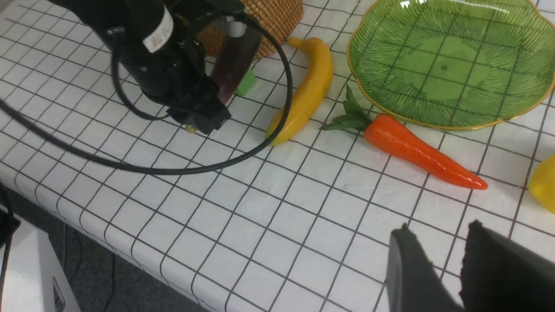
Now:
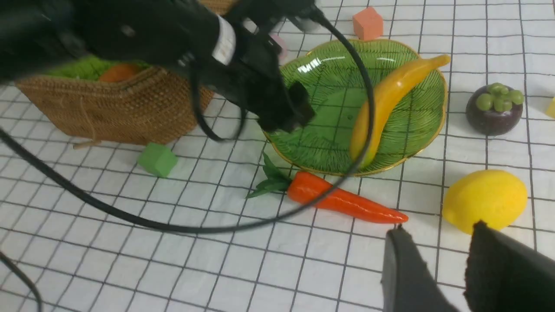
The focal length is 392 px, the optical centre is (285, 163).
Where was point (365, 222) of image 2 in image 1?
[439, 180]
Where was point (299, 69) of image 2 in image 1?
[401, 4]
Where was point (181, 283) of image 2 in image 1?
[245, 200]
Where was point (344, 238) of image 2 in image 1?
[414, 192]
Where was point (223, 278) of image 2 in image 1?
[286, 204]
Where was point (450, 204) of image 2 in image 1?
[541, 178]
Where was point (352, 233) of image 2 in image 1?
[424, 188]
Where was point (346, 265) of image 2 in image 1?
[411, 218]
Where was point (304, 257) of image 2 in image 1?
[369, 202]
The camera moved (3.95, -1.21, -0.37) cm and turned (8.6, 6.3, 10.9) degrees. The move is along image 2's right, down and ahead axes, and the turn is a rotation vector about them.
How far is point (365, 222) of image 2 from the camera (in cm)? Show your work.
Match in image 1: (439, 180)
Lens distortion: small
Corrected for the turn = (439, 180) rotated by (-8.6, -6.3, -10.9) degrees = (399, 213)
Disparity in x = 399 − 365 = 34 px
Pixels from centre = 399 − 285 = 114 px
Depth = (focal length × move right − pixels from centre × move ahead) ÷ disparity = (392 × 3.95 − 114 × (-0.37)) ÷ 34 = (1548.4 − (-42.18)) ÷ 34 = 1590.58 ÷ 34 = 46.8 cm
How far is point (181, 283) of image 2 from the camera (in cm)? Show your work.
Match in image 1: (245, 200)
Lens distortion: small
Corrected for the turn = (245, 200) rotated by (-8.6, -6.3, -10.9) degrees = (213, 273)
Disparity in x = 213 − 181 = 32 px
Pixels from centre = 213 − 285 = -72 px
Depth = (focal length × move right − pixels from centre × move ahead) ÷ disparity = (392 × 3.95 − (-72) × (-0.37)) ÷ 32 = (1548.4 − 26.64) ÷ 32 = 1521.76 ÷ 32 = 47.6 cm
